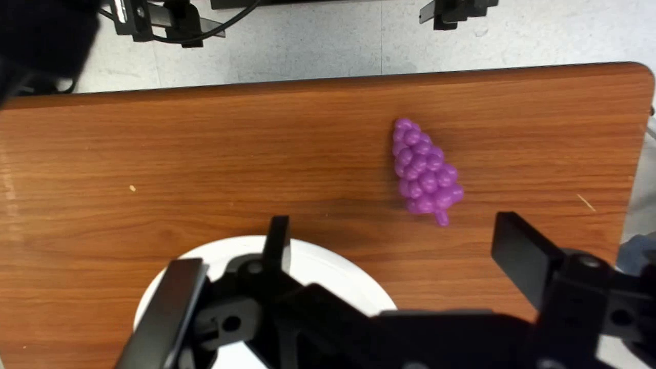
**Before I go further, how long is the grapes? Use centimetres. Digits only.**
8.2

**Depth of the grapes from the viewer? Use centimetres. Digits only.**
25.0

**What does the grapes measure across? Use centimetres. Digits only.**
3.5

